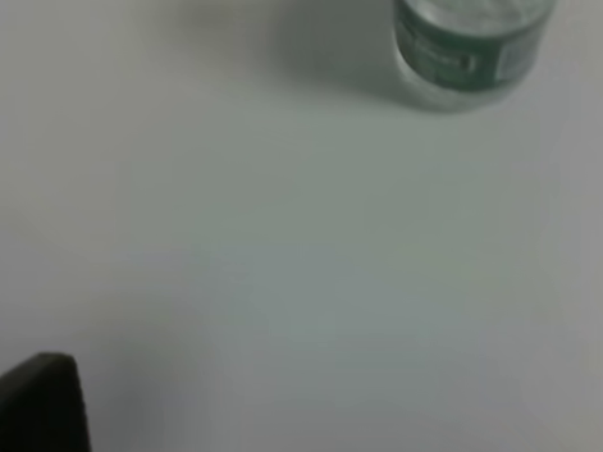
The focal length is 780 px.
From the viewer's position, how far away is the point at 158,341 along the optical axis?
32.5 cm

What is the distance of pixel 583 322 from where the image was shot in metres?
0.297

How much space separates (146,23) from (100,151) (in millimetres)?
66

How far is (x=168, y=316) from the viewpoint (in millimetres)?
327

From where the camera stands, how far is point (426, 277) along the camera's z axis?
313 mm

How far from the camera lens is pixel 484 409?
0.294 m

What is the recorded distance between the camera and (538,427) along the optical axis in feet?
0.946

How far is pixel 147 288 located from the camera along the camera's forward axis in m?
0.332

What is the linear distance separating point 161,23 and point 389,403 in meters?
0.204

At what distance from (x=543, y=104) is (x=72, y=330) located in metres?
0.220

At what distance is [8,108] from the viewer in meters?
0.371

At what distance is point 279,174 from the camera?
0.338 meters

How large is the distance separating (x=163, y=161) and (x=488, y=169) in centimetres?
14.2

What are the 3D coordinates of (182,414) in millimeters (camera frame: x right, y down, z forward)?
(-47, 75, 314)

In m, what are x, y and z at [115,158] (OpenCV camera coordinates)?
(-0.083, -0.030, 0.354)

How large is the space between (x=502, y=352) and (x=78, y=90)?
0.732ft

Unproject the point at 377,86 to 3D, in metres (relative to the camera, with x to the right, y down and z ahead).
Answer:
(0.033, -0.062, 0.342)

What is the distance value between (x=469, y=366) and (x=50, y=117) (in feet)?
0.716
